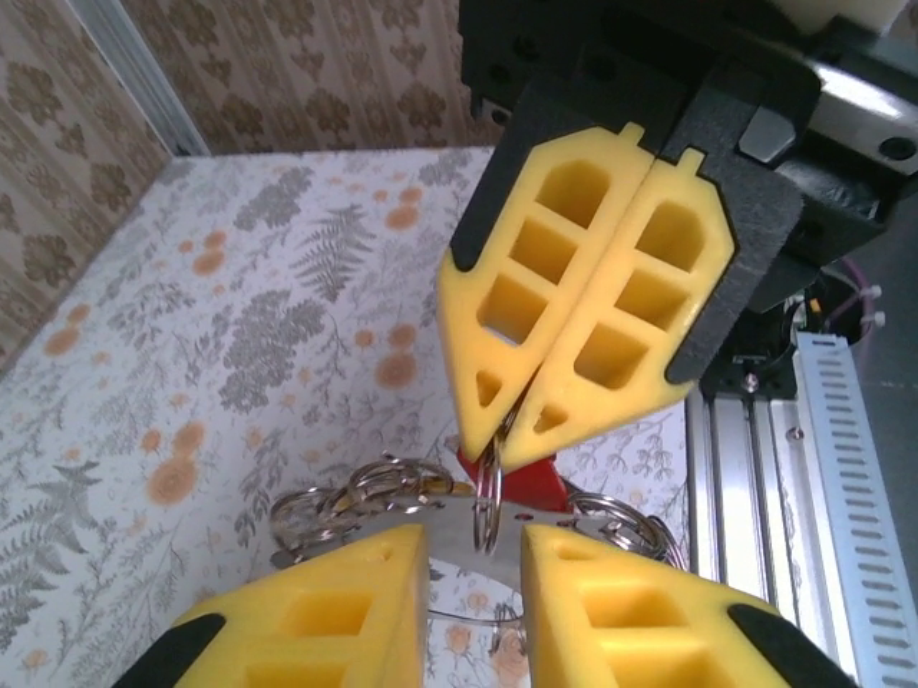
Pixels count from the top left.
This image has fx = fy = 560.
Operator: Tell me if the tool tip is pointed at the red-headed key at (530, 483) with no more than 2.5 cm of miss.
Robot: yep
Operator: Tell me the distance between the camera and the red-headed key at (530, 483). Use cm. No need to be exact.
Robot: 12 cm
